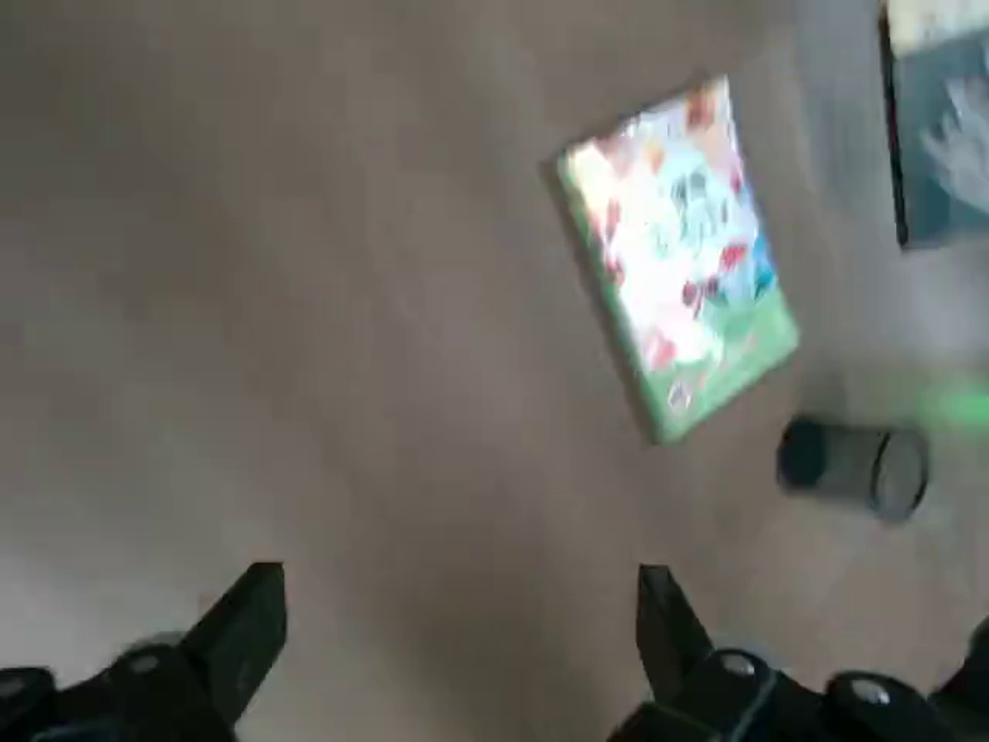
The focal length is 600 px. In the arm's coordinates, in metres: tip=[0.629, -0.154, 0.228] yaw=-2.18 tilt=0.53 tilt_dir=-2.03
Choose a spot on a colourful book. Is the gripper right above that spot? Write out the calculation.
Colourful book: at (665, 209)
Where the gripper would land: (297, 449)
Offset right in the picture ~ 0.279 m
Offset up in the picture ~ 0.166 m
Picture right, in the arm's axes = (cos(yaw), sin(yaw)) = (cos(-2.18), sin(-2.18)) = (-0.572, -0.820)
Picture up, in the arm's axes = (-sin(yaw), cos(yaw)) = (0.820, -0.572)
Move = offset right * picture right + offset up * picture up = 0.279 * (-0.572, -0.820) + 0.166 * (0.820, -0.572) = (-0.023, -0.324) m
Goal = tip + move = (0.629, -0.154) + (-0.023, -0.324) = (0.606, -0.478) m
Distance to move = sqrt((-0.023)**2 + (-0.324)**2) = 0.325 m
Lined up (within 0.02 m)? 0.325 >= 0.02, so no
